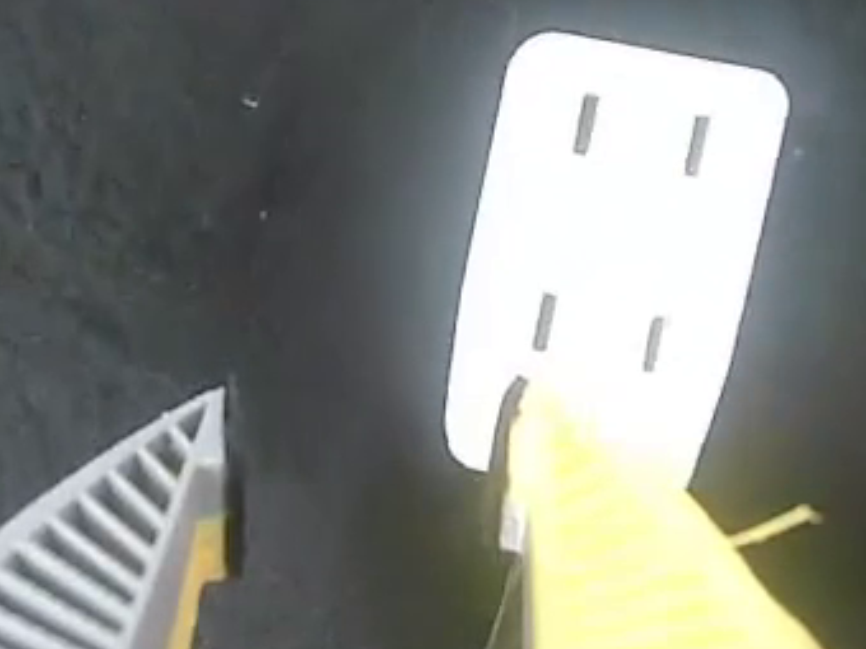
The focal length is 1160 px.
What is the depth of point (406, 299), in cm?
14.4
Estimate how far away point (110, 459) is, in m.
0.110
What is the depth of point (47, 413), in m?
0.144
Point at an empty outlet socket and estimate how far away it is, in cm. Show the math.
Location: (617, 268)
Opposite edges: (470, 238), (747, 297)
Span in pixels = sqrt((747 - 470)**2 + (297 - 238)**2) = 283 px
True span ~ 3.4 cm
Distance = focal length * true span / span in pixels = 1160 * 3.4 / 283 = 13.9 cm
